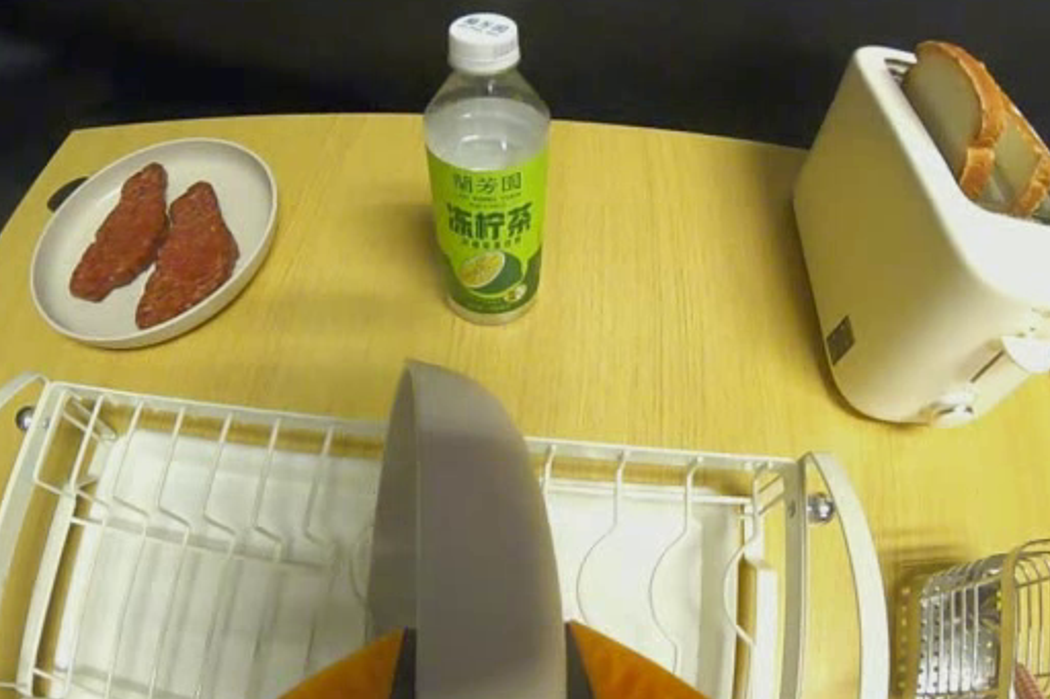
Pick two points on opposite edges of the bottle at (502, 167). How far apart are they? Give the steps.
Real size ≈ 5.5 cm
Edge pixels: (427, 167), (546, 167)
Size in pixels = 546 - 427 = 119 px
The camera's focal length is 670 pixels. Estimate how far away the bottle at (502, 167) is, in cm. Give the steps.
Depth = focal length * real size / size in pixels = 670 * 5.5 / 119 = 31.0 cm
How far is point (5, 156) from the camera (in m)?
0.567
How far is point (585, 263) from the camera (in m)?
0.442
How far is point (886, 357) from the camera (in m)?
0.321
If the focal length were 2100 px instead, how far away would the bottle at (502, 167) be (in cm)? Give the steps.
Depth = focal length * real size / size in pixels = 2100 * 5.5 / 119 = 97.1 cm
